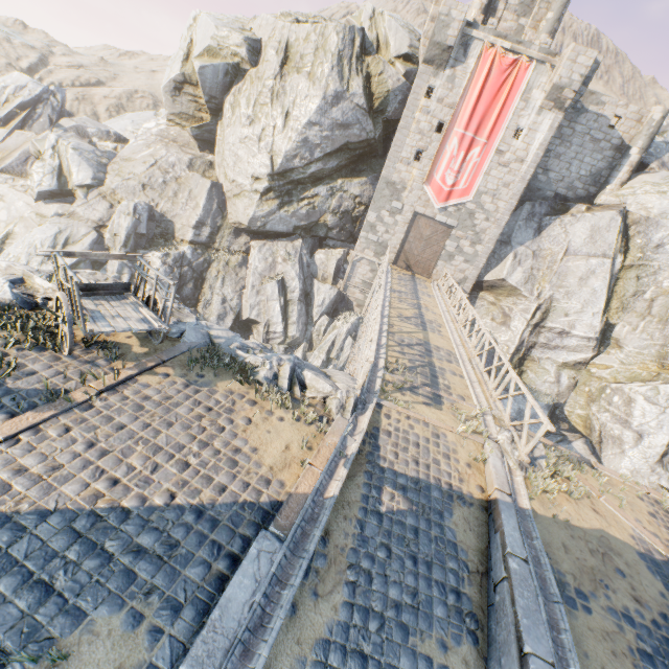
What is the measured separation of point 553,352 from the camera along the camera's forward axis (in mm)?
22078

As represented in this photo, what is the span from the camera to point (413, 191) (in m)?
22.8

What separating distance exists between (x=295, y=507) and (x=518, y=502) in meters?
4.92

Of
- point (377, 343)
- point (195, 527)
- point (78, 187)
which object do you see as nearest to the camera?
point (195, 527)

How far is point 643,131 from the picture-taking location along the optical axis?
2161cm

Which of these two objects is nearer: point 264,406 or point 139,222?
point 264,406

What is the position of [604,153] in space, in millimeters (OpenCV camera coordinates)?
(18289, -12275, 22641)

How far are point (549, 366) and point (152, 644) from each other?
2462cm

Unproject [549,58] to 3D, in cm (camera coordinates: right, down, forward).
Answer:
(1216, -1565, 1894)

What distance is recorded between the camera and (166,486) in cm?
485

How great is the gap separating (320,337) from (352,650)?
2144 cm

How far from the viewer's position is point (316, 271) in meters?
26.1

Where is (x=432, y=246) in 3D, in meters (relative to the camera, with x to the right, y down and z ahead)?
(7.04, -6.37, 24.11)

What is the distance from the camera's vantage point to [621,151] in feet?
73.7

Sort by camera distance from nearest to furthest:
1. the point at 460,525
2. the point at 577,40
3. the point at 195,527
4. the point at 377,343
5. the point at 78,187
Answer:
1. the point at 195,527
2. the point at 460,525
3. the point at 377,343
4. the point at 78,187
5. the point at 577,40

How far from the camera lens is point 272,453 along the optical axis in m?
6.01

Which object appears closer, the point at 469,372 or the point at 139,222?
the point at 469,372

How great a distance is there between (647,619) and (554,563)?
1.51 meters

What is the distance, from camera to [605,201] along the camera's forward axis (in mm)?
23031

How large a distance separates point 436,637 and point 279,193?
973 inches

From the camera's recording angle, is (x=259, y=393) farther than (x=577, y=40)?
No

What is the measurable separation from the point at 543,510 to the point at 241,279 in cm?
2306

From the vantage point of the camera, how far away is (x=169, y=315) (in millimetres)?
6688
